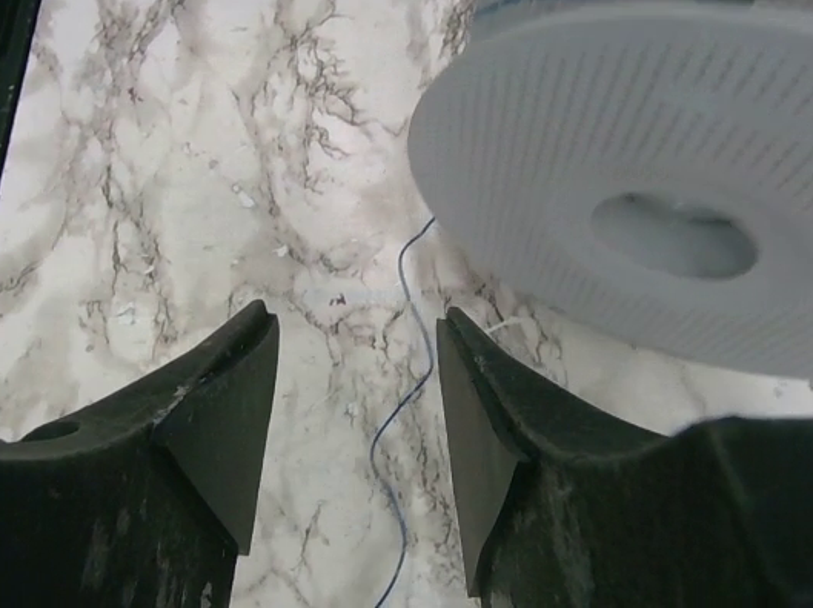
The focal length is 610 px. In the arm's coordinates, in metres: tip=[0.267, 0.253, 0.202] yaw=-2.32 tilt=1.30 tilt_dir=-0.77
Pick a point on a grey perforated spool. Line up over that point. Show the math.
Grey perforated spool: at (580, 112)
Spot straight below the gripper: (347, 429)
Offset right in the image ≈ 0.064 m
Offset up in the image ≈ 0.061 m
Image right, in the arm's axes = (cos(yaw), sin(yaw)) = (cos(-2.32), sin(-2.32)) = (-0.681, -0.732)
Image up, in the arm's axes = (-sin(yaw), cos(yaw)) = (0.732, -0.681)
Move = offset right × image right + offset up × image up = 0.064 × (-0.681, -0.732) + 0.061 × (0.732, -0.681) = (0.001, -0.088) m
New position = tip + move = (0.267, 0.253) + (0.001, -0.088) = (0.268, 0.165) m
Length of the move = √(0.001² + (-0.088)²) = 0.088 m
Lined up before moving (within 0.02 m)? 0.088 ≥ 0.02, so no
